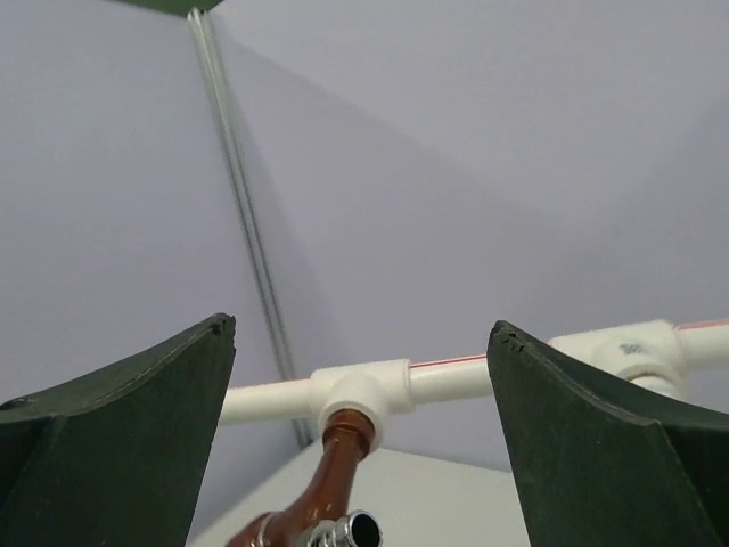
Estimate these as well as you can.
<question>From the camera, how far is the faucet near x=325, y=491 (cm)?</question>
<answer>I'd estimate 19.3 cm.</answer>
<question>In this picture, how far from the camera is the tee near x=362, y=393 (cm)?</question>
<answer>About 25.3 cm.</answer>
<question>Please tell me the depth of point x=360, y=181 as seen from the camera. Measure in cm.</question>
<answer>Roughly 78.4 cm.</answer>
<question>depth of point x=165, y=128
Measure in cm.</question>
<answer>Its depth is about 84.1 cm.</answer>
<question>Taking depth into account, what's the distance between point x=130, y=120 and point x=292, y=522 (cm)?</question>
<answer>It's about 81.3 cm.</answer>
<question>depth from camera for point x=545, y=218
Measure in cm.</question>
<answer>Roughly 61.9 cm.</answer>
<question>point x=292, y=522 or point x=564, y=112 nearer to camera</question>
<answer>Point x=292, y=522 sits closer.</answer>
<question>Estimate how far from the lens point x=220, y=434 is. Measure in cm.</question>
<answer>Roughly 88.0 cm.</answer>
